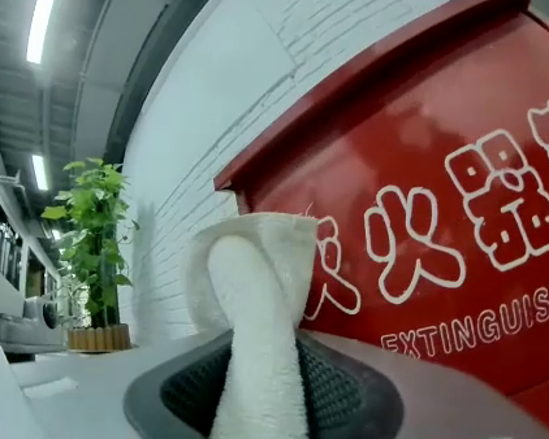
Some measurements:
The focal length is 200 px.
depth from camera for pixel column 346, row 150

133 millimeters

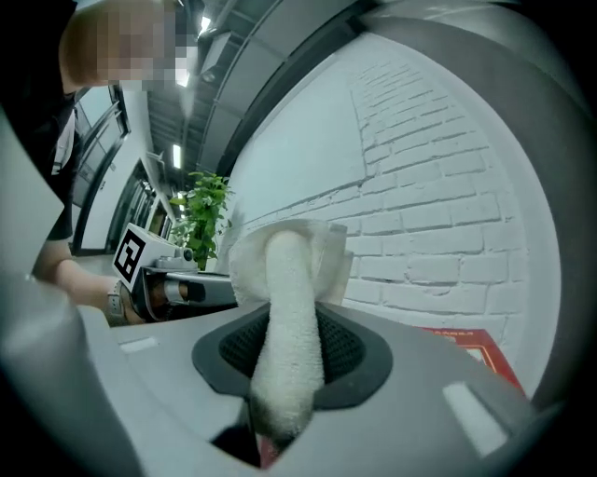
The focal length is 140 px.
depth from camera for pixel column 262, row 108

1798 millimeters

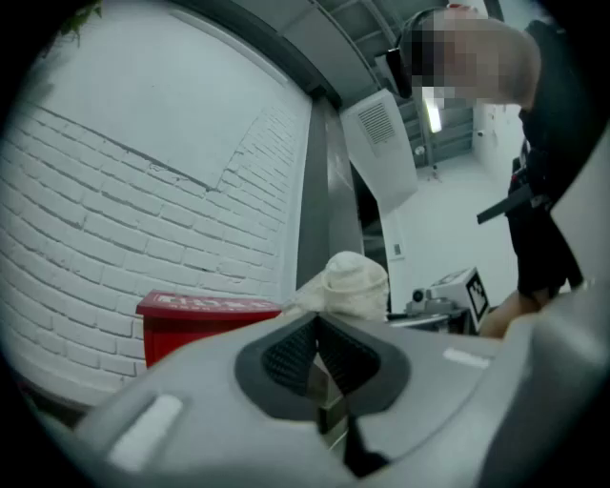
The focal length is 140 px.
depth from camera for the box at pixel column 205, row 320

225 millimeters

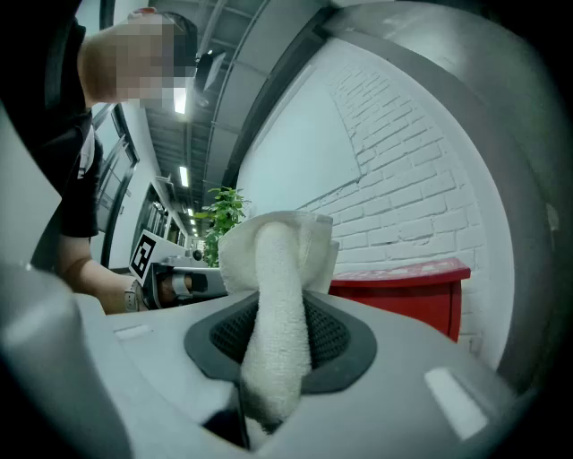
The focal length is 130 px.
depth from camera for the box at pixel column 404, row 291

200 millimeters

